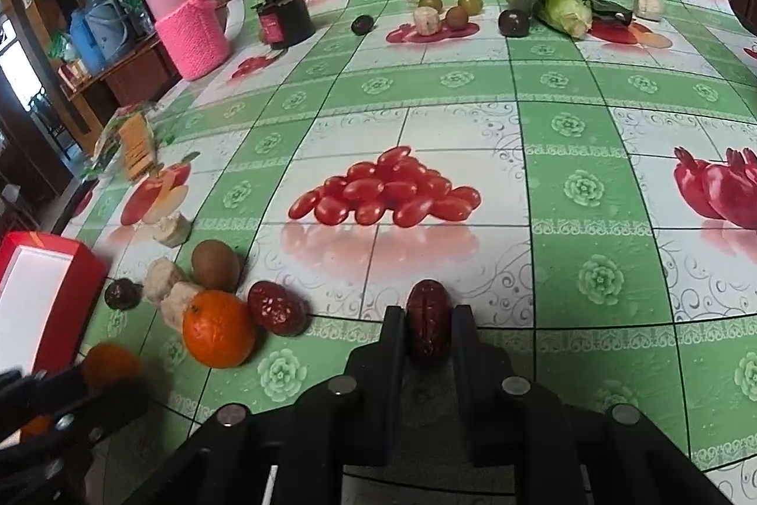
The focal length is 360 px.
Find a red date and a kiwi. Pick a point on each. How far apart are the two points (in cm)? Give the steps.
Red date: pixel (427, 321), depth ≈ 11.4 cm
Kiwi: pixel (214, 265), depth ≈ 14.3 cm
Offset in the image plane ≈ 9.7 cm
Depth offset = 14.3 − 11.4 = 2.9 cm
Distance = √(offset in the image plane² + depth offset²) = √(9.7² + 2.9²) = 10.1 cm
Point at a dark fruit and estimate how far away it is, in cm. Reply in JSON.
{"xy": [122, 294], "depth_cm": 15.1}
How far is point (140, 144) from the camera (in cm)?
26.0
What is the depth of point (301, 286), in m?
0.15
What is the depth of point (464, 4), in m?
0.30
